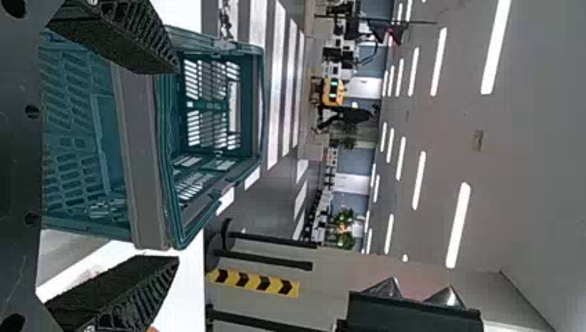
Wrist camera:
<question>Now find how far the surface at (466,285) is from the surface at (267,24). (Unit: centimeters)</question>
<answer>It's about 338 centimetres.</answer>
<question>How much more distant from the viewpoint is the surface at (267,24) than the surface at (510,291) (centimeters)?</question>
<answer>About 84 centimetres further away.</answer>
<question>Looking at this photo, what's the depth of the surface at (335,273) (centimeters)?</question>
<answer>Depth: 277 centimetres.</answer>
